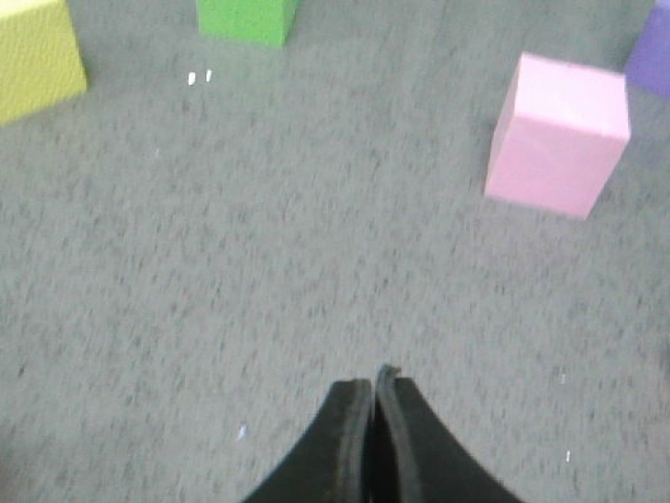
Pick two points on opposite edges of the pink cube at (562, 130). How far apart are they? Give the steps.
Actual size: about 8.4 cm
Edge pixels: (545, 208), (578, 65)
Size in pixels = sqrt((578 - 545)^2 + (208 - 65)^2) = 147 px
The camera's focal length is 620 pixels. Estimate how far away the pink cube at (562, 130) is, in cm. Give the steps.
Distance = focal length * actual size / size in pixels = 620 * 8.4 / 147 = 35.4 cm
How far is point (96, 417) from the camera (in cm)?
26.0
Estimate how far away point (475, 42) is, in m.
0.490
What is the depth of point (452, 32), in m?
0.496
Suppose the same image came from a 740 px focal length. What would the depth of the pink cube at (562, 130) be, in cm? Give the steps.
Distance = focal length * actual size / size in pixels = 740 * 8.4 / 147 = 42.3 cm
